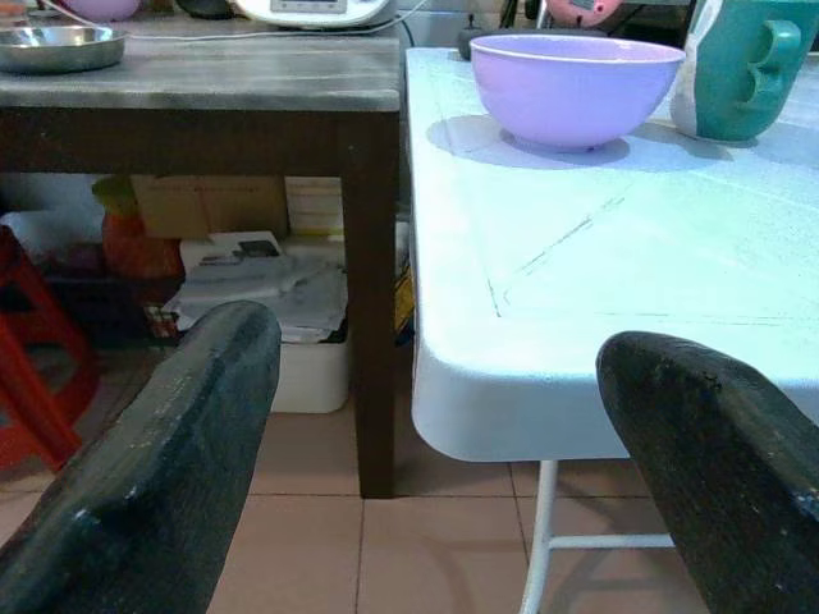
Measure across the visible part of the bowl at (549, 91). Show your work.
Actual size ≈ 11.9 cm
Edges: (477, 87), (661, 98)
Size in the image = sqrt((661 - 477)^2 + (98 - 87)^2) = 184 px
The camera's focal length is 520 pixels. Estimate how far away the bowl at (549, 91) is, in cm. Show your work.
Distance = focal length * actual size / size in the image = 520 * 11.9 / 184 = 33.6 cm
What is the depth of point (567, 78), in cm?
30.4
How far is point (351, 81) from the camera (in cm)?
55.2
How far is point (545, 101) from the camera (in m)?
0.321
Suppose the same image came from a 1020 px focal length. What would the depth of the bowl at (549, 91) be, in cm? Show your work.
Distance = focal length * actual size / size in the image = 1020 * 11.9 / 184 = 66.0 cm
